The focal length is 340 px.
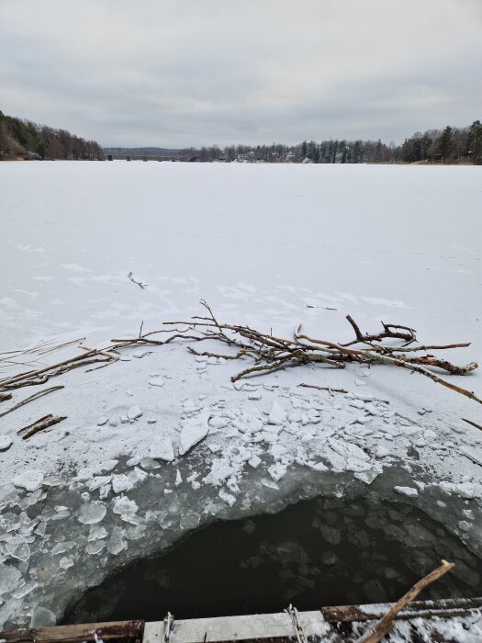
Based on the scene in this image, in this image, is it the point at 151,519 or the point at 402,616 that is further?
the point at 151,519

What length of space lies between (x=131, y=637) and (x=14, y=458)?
168cm

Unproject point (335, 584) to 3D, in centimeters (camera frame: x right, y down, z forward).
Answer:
(51, 141, 183)

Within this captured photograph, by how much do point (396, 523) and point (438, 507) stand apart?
1.15 ft

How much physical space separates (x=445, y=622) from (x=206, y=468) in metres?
1.60

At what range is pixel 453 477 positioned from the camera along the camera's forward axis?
2512 millimetres

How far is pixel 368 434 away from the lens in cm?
290

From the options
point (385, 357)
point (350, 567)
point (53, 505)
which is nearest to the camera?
point (350, 567)

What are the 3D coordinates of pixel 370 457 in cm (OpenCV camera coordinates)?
(102, 107, 268)

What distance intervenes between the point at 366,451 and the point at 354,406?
0.56m

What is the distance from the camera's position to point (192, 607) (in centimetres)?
172

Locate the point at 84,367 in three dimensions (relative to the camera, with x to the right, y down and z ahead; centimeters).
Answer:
(-178, 53, 388)

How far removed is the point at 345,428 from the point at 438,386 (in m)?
1.28

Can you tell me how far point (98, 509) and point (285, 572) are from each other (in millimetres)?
1241

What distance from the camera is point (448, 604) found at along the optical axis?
1.64 m

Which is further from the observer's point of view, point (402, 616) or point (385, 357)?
point (385, 357)

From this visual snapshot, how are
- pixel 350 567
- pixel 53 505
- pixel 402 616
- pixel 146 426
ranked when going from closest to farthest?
pixel 402 616, pixel 350 567, pixel 53 505, pixel 146 426

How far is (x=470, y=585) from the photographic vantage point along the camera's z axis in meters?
1.83

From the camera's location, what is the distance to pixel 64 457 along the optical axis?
2.62 metres

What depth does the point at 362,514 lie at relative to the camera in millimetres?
2236

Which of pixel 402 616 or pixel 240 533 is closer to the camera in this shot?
pixel 402 616

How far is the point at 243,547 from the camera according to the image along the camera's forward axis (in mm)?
2016

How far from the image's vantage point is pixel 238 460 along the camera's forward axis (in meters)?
2.65
